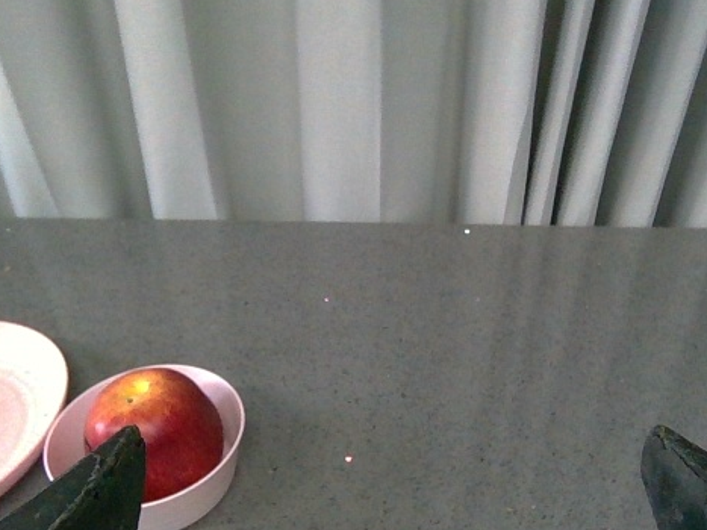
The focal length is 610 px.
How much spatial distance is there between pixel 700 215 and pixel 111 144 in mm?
695

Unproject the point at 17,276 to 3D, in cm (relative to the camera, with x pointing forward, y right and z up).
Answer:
(60.4, -34.1, -1.2)

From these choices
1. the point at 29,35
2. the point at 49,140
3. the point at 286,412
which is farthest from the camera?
the point at 49,140

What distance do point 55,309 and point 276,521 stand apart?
0.326 m

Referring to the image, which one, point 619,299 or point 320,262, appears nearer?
point 619,299

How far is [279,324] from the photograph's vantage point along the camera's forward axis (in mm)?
534

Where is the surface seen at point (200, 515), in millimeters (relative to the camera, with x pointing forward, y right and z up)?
(352, -93, -152)

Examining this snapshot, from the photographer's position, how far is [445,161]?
70.6 cm

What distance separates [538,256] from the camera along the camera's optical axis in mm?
648

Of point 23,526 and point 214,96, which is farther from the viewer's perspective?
point 214,96

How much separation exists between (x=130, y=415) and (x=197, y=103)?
421 mm

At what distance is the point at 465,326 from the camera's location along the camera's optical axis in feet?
1.751

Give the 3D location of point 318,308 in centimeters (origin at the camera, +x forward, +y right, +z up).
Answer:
(55.8, -3.3, -4.1)

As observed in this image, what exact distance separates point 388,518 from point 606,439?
0.170 meters

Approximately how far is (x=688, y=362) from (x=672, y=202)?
286mm

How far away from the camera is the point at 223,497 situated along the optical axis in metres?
0.369

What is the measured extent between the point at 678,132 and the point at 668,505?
25.81 inches

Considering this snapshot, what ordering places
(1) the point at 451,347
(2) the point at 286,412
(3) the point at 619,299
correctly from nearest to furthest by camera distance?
(2) the point at 286,412 < (1) the point at 451,347 < (3) the point at 619,299

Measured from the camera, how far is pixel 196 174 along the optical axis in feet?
2.304

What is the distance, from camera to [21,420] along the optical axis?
1.383 feet

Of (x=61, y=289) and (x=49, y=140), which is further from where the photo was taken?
(x=49, y=140)

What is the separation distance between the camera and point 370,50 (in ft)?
2.035

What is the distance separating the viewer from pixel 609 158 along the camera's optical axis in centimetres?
68.0
